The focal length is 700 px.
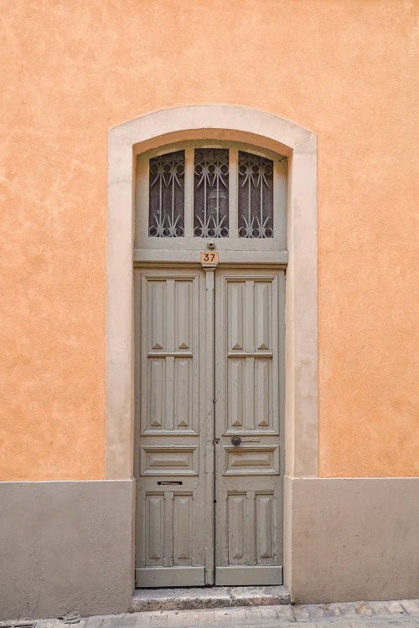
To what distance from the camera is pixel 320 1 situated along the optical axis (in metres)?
5.68

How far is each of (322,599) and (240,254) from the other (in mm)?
2824

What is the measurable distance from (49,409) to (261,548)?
6.84ft

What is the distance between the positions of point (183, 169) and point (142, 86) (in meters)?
0.75

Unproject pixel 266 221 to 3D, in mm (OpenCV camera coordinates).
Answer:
(487, -785, 5910)

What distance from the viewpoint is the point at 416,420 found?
559 centimetres

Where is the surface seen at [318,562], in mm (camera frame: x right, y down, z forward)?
(858, 1949, 5465)

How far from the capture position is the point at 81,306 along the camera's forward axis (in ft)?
17.9

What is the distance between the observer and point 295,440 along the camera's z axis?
550cm

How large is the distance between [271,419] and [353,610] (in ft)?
5.20

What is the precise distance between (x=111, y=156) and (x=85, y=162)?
0.21m

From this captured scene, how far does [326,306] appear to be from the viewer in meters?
5.59

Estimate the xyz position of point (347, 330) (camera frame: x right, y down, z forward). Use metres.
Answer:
(1.11, 0.13, 5.59)

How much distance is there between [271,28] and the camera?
18.5 feet

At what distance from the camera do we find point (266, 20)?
5.63 m

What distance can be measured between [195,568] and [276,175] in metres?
3.32

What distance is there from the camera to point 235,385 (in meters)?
5.78

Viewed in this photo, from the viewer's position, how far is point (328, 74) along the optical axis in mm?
5641
